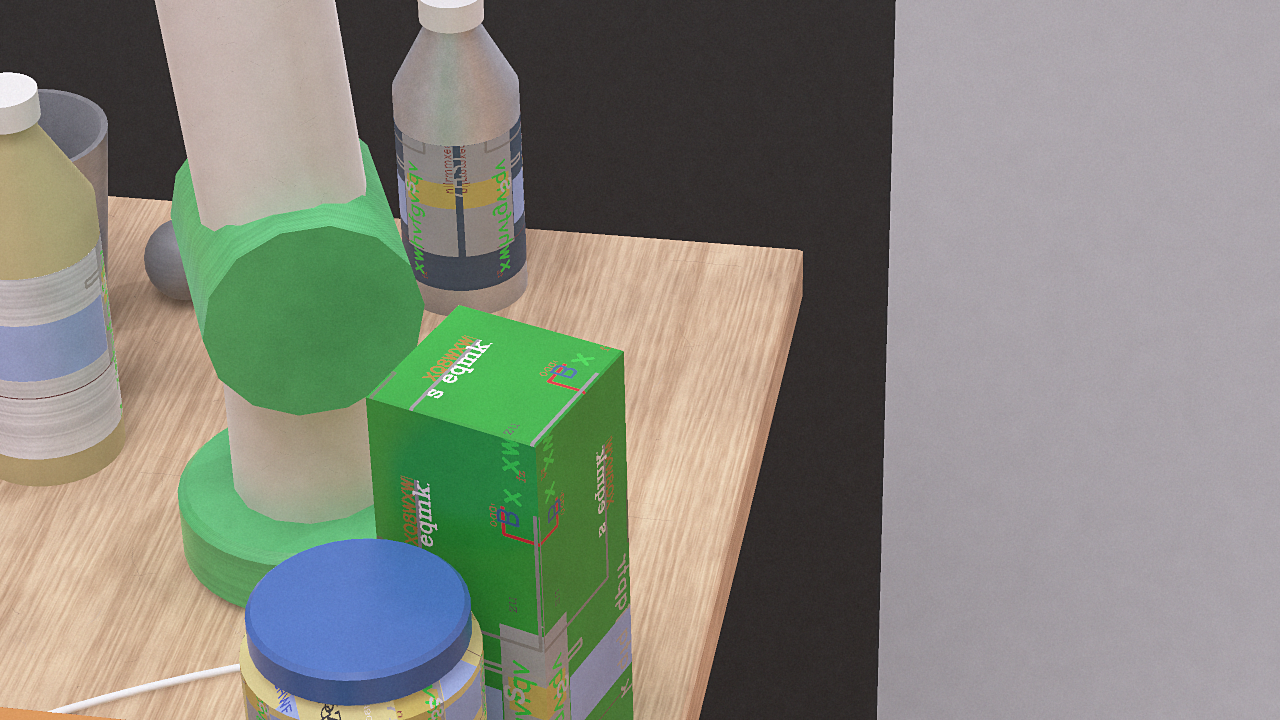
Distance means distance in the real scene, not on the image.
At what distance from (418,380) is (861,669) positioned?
1030 millimetres

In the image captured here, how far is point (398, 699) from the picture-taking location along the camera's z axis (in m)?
1.195

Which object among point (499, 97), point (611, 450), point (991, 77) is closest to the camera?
point (611, 450)

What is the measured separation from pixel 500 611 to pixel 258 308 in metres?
0.187

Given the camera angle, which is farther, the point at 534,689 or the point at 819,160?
the point at 819,160

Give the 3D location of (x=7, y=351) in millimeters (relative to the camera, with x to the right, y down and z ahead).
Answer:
(-275, -4, 1494)

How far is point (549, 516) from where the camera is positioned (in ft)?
4.035

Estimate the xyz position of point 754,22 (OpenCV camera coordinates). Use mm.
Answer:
(66, -193, 1969)

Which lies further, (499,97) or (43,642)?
(499,97)

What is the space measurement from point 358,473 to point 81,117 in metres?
0.264

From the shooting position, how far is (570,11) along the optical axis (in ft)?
6.516

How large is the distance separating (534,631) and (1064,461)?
1806mm

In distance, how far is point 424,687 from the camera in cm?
119.7

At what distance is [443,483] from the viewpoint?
123.6 centimetres

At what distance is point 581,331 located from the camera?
1.628 m

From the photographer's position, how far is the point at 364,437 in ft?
4.722

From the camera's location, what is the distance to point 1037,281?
324.9 centimetres
